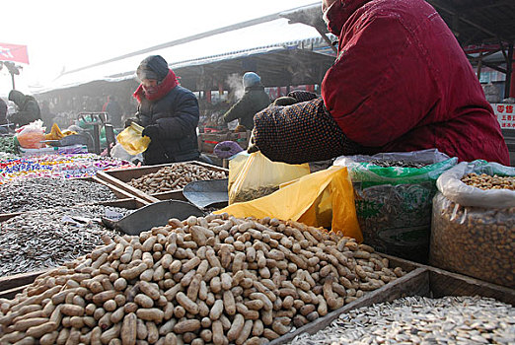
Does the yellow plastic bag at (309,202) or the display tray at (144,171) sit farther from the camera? The display tray.
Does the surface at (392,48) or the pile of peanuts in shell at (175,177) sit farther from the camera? The pile of peanuts in shell at (175,177).
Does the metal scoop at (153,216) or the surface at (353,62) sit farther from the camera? The metal scoop at (153,216).
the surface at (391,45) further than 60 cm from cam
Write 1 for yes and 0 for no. 1
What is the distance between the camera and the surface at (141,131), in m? ~2.710 m.
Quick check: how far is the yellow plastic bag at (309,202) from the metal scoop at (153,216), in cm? ~47.0 cm.
